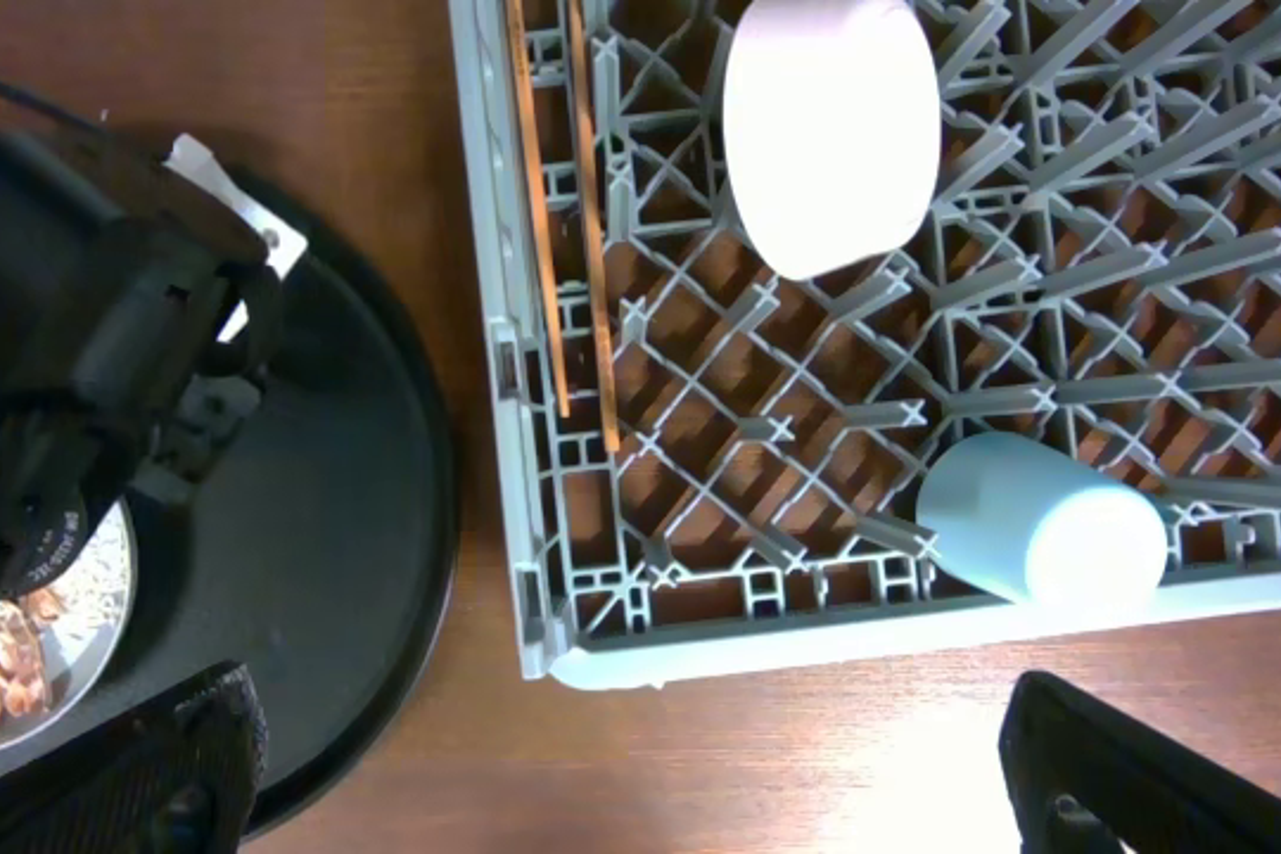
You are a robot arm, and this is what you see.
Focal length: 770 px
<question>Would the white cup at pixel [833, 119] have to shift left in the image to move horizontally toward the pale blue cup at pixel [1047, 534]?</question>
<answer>no</answer>
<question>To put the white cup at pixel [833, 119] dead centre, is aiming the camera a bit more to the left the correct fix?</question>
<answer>no</answer>
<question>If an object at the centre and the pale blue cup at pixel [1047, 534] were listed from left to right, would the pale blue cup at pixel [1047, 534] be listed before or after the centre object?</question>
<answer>after</answer>
